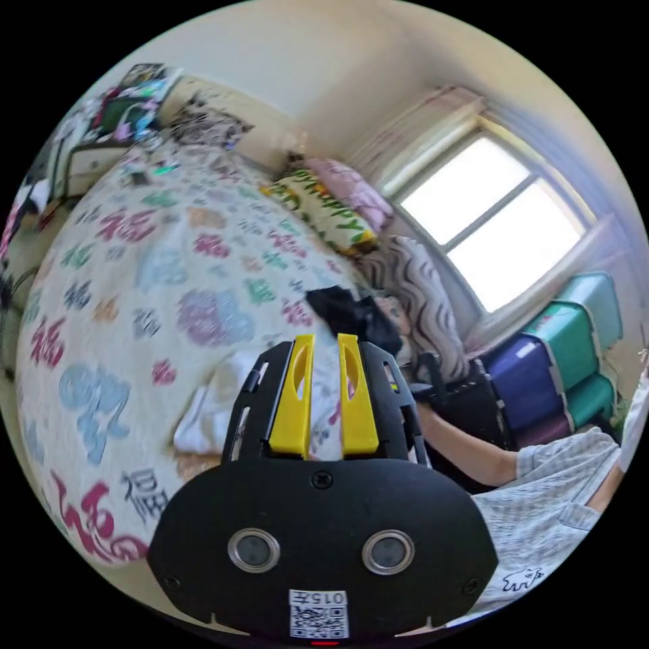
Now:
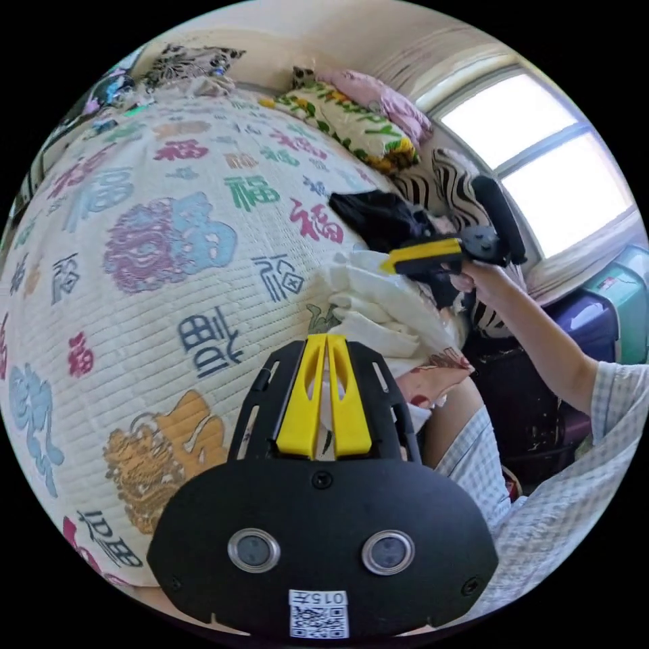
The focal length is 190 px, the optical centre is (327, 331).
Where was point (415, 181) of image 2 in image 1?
[373, 265]
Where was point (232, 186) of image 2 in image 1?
[250, 287]
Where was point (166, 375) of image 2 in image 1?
[223, 389]
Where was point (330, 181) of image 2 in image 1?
[307, 279]
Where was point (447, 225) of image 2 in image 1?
[393, 304]
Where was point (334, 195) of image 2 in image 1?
[308, 291]
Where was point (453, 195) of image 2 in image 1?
[400, 279]
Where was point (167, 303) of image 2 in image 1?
[223, 355]
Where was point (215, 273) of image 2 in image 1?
[245, 343]
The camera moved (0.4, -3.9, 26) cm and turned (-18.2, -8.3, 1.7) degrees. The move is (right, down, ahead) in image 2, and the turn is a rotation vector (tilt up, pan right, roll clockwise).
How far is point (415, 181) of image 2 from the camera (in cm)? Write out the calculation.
In image 1: (373, 265)
Lens distortion: too large to triangulate
Depth by eye ~ 83.8 cm
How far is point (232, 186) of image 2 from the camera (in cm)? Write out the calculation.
In image 1: (250, 287)
Lens distortion: too large to triangulate
Depth by eye ~ 26.8 cm
